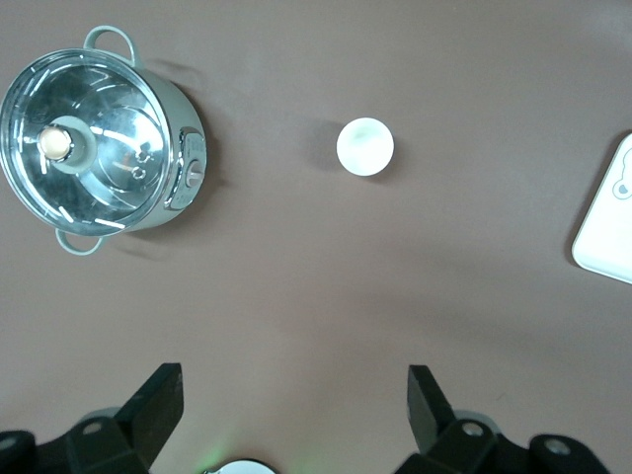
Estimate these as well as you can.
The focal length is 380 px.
Q1. i need the depth for the lidded pot @ (95,138)
No need to be exact. Tell me briefly.
A1. Roughly 48cm.

Q2. i need the depth for pixel (369,431)
No need to be exact. Tell me briefly.
A2. Roughly 68cm.

Q3. i need the depth for pixel (188,54)
No need to be exact. Tell me briefly.
A3. Roughly 60cm.

